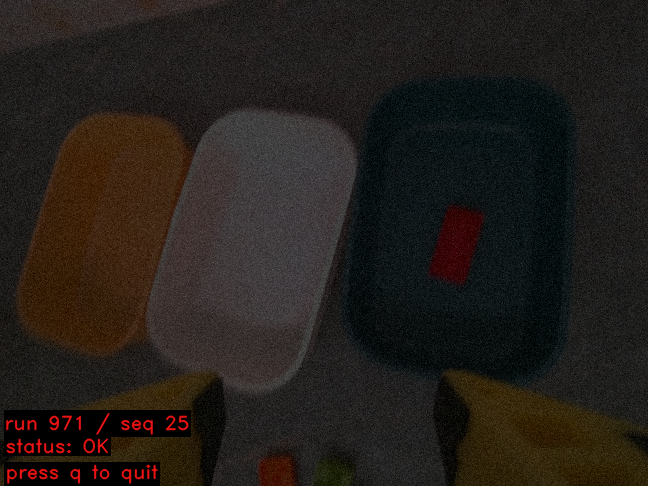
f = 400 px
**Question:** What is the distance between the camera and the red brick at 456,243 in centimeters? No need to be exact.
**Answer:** around 35 cm

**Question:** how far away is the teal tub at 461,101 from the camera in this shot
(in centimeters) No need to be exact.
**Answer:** around 35 cm

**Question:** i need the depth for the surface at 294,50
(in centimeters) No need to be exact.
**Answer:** around 45 cm

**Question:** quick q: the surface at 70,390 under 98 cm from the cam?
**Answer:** yes

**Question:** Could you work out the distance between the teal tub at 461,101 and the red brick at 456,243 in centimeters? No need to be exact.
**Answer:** around 13 cm

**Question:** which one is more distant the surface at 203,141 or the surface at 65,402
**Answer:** the surface at 65,402

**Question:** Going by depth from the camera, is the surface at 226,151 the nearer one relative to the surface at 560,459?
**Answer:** no

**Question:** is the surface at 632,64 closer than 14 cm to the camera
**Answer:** no

